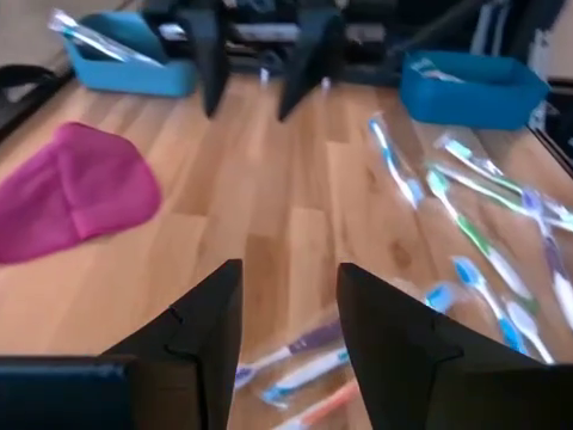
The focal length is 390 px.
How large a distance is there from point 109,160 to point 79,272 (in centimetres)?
15.9

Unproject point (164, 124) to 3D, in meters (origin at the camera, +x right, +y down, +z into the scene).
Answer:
(-0.170, -0.125, 0.525)

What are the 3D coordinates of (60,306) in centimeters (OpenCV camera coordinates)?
(-18.3, 7.4, 29.7)

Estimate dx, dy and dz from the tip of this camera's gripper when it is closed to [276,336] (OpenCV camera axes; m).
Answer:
(-0.010, 0.075, 0.191)

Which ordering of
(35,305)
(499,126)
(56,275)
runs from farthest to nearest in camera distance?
(499,126), (56,275), (35,305)

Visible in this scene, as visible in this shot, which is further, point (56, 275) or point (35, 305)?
point (56, 275)

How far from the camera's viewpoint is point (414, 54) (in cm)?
62.7

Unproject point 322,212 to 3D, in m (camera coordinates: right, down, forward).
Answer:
(0.038, -0.003, 0.421)

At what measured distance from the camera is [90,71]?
55.1 centimetres

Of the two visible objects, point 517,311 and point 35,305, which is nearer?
point 35,305

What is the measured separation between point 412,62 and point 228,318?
60.8 cm

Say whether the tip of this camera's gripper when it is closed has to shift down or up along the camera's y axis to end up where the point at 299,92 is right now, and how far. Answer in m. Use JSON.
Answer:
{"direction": "up", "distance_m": 0.102}

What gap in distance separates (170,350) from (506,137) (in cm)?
64.5

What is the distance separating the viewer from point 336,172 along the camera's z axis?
1.568 feet

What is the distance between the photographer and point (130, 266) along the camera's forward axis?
0.335 metres

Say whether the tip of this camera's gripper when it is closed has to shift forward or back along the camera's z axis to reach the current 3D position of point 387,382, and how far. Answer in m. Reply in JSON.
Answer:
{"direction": "back", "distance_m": 0.032}

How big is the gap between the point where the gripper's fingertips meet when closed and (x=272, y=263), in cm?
25.0

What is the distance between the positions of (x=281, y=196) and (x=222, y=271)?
0.336 m

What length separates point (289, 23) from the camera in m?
0.283

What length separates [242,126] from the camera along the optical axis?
54.3cm

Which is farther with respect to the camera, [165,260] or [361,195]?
[361,195]

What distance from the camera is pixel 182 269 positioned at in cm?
34.1

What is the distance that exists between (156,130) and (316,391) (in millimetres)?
389

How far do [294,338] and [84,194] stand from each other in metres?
0.264

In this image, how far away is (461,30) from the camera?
2.137ft

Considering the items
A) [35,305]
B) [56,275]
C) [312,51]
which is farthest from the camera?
[56,275]

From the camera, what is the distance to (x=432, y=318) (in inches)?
2.93
